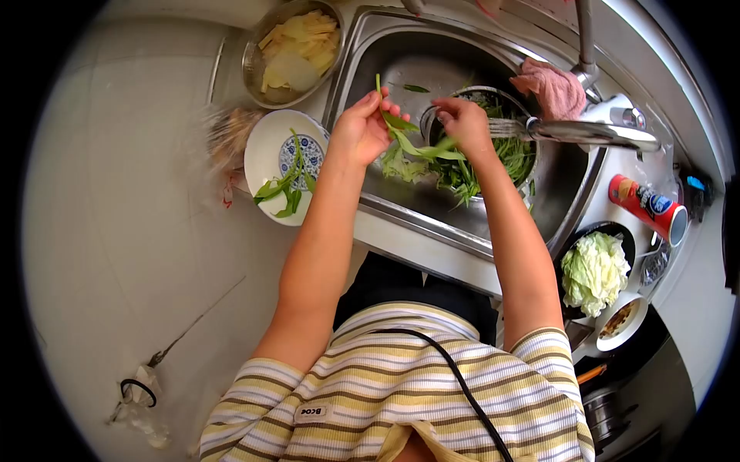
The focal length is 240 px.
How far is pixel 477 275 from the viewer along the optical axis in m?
0.509

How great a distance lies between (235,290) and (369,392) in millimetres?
935

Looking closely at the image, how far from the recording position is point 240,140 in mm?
389

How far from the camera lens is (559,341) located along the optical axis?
18.9 cm

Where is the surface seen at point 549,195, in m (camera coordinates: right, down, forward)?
(0.433, -0.104, 0.491)

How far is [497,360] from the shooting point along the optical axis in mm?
199

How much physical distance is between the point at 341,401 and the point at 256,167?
1.575 feet

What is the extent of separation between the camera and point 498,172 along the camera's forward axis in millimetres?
289

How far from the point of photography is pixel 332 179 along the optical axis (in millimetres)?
299

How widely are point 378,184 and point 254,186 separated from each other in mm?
312

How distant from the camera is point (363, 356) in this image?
241 mm

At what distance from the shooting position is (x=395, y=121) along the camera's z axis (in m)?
0.285

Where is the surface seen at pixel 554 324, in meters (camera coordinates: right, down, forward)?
(0.224, 0.115, 0.229)

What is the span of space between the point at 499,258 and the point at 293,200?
40.7 centimetres

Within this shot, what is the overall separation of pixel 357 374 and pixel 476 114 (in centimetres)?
36.3

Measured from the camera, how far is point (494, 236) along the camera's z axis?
0.319 m

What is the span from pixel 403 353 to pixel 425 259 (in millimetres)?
292

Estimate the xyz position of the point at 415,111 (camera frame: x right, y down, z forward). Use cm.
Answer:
(8.6, -31.5, 53.4)
